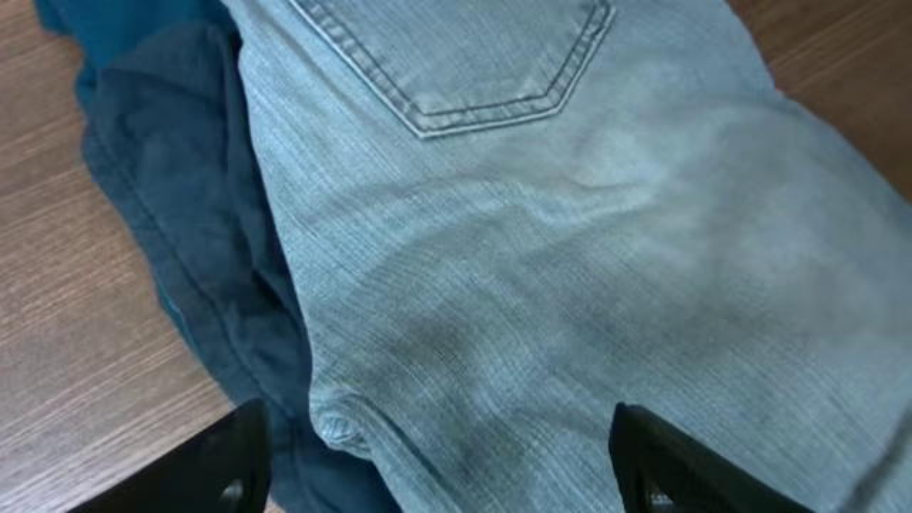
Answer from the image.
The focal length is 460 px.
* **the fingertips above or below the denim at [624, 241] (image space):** Below.
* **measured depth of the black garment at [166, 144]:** 7.4 inches.
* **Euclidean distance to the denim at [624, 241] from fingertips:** 4.5 inches.
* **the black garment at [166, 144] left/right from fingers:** 4.6 inches to the left.
